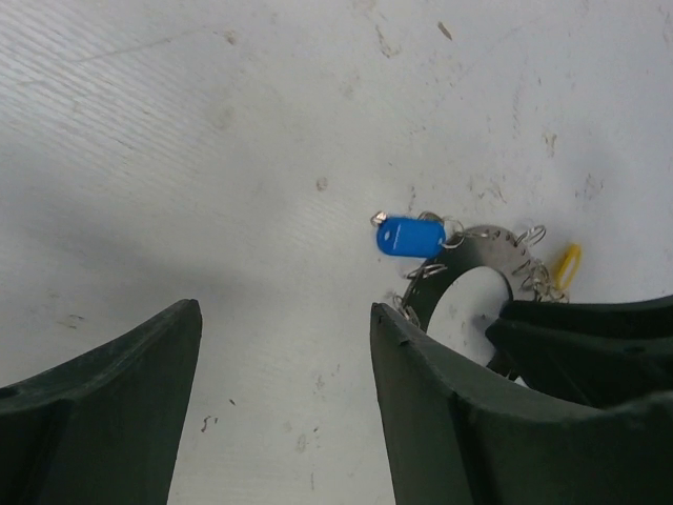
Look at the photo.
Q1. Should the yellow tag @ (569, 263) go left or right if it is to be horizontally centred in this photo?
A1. Left

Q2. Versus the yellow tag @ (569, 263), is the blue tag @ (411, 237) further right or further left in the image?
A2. Left

